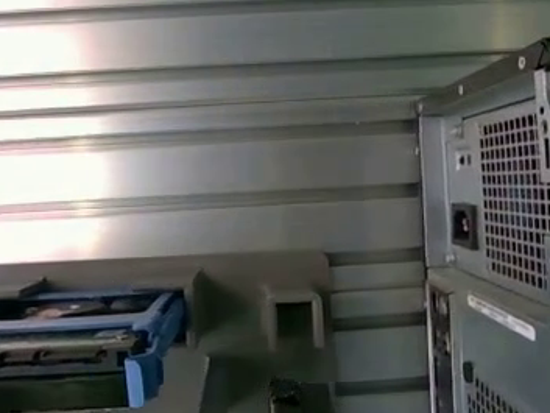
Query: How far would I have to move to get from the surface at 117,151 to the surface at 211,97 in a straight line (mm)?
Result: 66 mm
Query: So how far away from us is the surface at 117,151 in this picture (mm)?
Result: 375 mm
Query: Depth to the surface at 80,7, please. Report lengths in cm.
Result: 37.1 cm
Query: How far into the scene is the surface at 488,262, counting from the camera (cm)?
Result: 31.7 cm
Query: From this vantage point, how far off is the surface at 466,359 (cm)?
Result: 31.7 cm
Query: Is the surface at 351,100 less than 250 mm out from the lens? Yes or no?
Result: no
